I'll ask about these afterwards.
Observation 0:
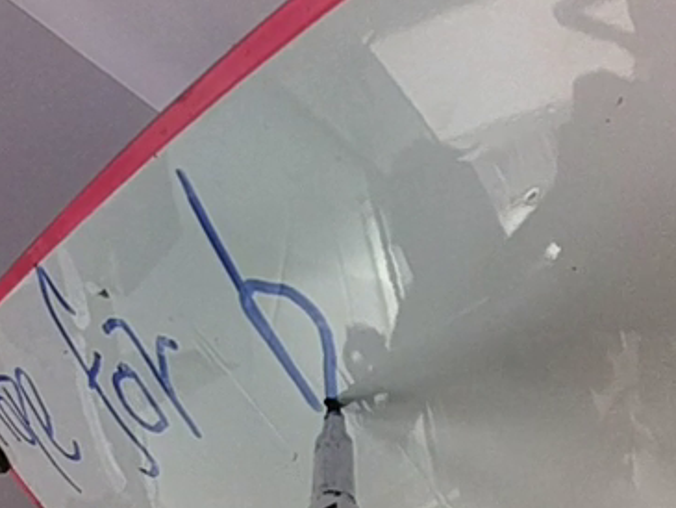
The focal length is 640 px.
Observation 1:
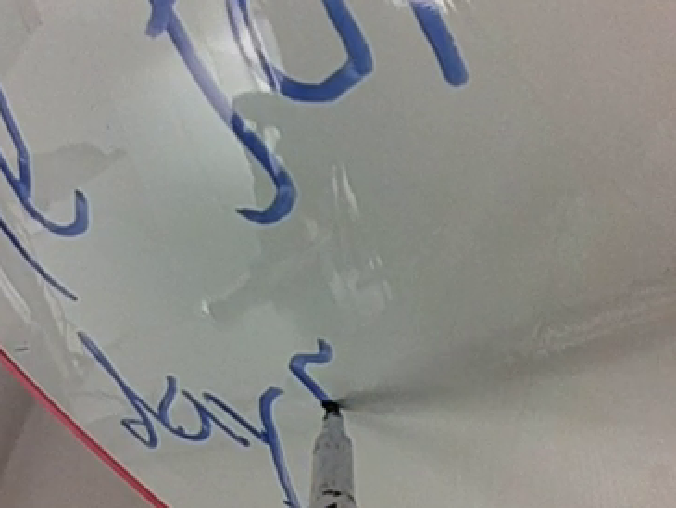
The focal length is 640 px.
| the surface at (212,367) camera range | 6.1in |
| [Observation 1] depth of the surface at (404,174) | 3.9in |
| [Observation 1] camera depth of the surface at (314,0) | 3.3in |
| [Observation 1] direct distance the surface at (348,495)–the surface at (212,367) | 2.2in |
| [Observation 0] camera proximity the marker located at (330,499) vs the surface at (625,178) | the surface at (625,178) |
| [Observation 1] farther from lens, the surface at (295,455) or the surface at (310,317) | the surface at (295,455) |
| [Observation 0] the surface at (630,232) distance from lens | 3.8in |
